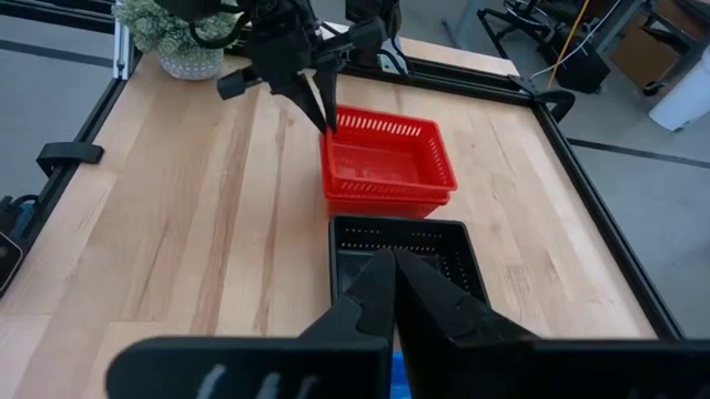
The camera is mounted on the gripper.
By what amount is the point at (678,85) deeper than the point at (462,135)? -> approximately 81.6 inches
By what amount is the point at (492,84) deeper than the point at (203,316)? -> approximately 15.5 inches
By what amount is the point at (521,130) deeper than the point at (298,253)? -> approximately 10.5 inches
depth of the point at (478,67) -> approximately 30.9 inches
